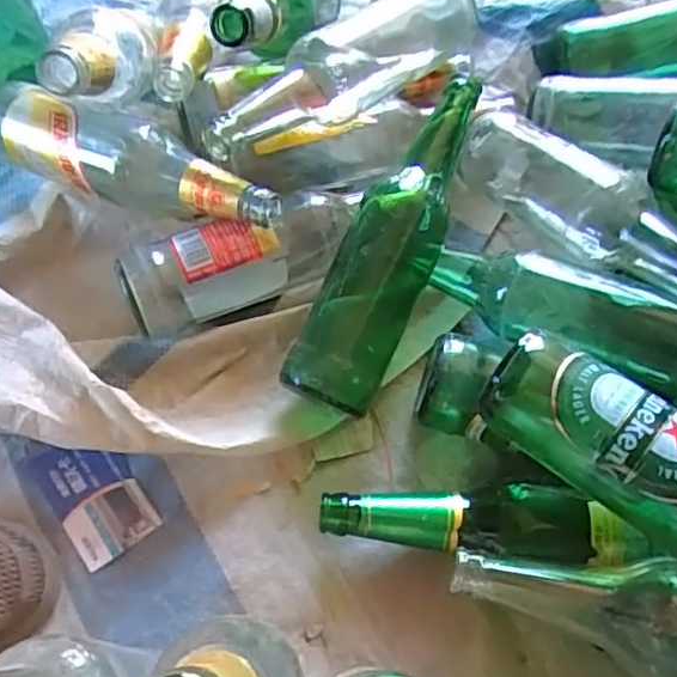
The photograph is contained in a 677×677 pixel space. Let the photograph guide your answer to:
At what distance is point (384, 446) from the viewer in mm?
495

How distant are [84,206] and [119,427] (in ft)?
0.670

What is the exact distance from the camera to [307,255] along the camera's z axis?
0.539 meters

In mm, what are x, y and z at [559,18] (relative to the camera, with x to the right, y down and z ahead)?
(214, -309, 664)

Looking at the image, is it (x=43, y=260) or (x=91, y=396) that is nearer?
(x=91, y=396)

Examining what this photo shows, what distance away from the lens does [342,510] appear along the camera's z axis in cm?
43.9

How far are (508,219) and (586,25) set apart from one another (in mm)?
205

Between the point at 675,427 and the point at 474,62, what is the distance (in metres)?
0.436

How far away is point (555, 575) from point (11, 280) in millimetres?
446

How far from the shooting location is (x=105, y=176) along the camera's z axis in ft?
1.767

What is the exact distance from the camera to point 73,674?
28.0cm

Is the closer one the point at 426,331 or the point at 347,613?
the point at 347,613

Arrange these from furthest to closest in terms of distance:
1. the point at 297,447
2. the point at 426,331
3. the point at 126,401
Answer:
the point at 426,331, the point at 297,447, the point at 126,401

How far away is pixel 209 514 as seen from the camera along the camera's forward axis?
0.475 meters

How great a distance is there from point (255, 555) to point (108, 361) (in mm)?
176

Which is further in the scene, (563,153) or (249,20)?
(563,153)

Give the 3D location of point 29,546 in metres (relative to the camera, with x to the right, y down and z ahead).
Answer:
(-0.196, 0.132, 0.443)

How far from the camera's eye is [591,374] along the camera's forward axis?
0.373 metres

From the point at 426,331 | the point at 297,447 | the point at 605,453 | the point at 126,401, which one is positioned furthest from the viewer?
the point at 426,331

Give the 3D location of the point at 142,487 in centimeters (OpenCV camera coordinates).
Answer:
(-13.5, 10.3, 48.1)

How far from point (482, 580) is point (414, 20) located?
460 millimetres

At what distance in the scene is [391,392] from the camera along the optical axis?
0.521 metres

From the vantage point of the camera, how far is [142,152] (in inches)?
20.42
